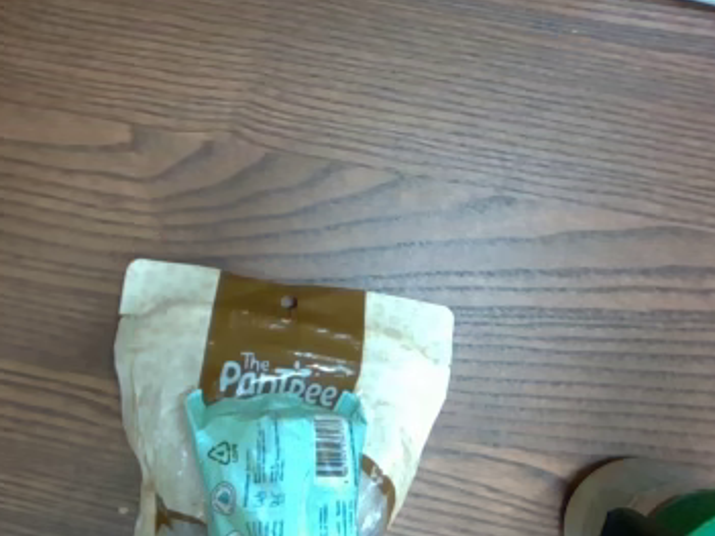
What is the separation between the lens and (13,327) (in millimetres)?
297

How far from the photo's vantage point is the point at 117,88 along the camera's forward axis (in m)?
0.311

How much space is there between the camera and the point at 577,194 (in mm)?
333

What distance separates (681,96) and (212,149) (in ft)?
0.738

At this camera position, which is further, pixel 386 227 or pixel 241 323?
pixel 386 227

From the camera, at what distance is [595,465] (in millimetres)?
325

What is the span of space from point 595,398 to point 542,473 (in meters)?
0.044

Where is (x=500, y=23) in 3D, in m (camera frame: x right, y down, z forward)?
(0.067, -0.117, 0.335)

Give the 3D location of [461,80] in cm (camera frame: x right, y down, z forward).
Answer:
(4.8, -8.9, 33.1)

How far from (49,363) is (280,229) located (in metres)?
0.127

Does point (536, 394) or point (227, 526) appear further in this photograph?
point (536, 394)

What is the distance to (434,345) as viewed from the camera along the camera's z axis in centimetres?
31.4

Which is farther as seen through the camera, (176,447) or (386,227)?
(386,227)

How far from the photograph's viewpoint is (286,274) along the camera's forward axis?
314mm

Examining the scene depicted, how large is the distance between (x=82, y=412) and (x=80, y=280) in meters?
0.063

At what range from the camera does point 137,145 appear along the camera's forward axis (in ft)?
1.017

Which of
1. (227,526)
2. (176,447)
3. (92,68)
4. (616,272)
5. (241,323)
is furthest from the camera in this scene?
(616,272)

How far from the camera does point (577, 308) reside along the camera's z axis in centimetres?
32.9

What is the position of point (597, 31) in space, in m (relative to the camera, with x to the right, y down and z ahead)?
(0.113, -0.112, 0.340)

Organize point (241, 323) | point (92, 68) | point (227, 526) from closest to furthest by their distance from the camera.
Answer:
point (227, 526)
point (241, 323)
point (92, 68)

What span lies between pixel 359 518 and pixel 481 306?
0.373 ft

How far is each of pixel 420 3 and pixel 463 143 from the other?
0.233 feet

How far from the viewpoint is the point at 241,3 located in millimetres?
321
